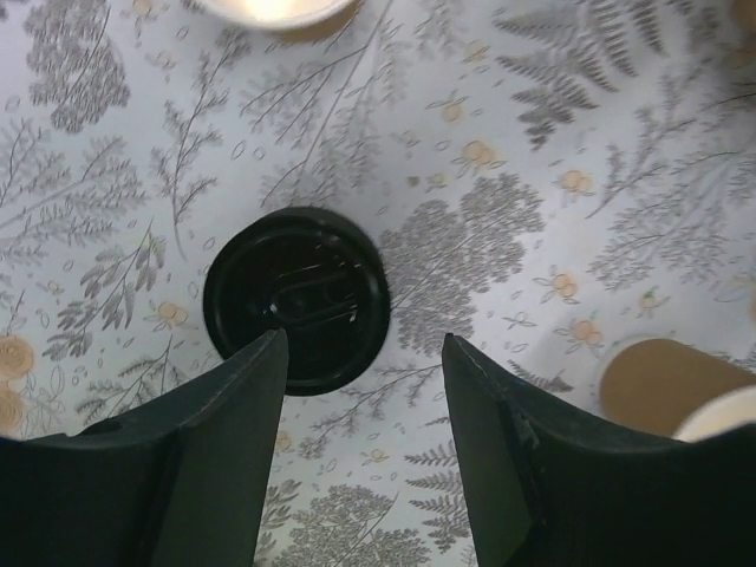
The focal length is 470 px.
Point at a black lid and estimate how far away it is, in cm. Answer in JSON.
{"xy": [300, 272], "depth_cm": 23.3}
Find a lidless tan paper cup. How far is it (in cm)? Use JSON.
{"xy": [311, 26], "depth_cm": 23.8}
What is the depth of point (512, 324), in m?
0.288
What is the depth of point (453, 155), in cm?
25.8
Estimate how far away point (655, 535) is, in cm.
4.5
